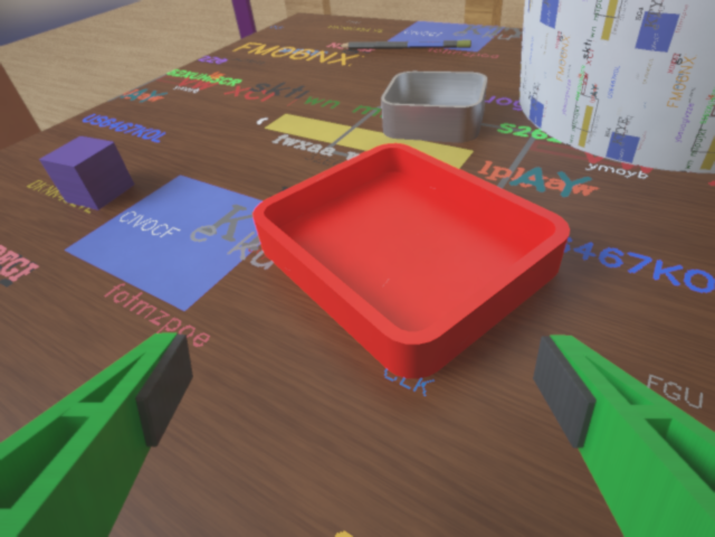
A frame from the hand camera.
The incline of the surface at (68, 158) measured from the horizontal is 0°.
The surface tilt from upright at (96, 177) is 0°.
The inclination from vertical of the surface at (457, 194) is 1°.
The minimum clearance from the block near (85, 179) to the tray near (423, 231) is 121 mm.
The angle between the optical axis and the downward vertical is 48°.
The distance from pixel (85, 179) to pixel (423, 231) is 207 mm.
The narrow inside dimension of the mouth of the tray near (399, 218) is 93 mm.
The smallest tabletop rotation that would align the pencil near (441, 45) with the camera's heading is 71°.
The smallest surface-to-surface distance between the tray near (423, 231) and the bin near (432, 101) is 46 mm.
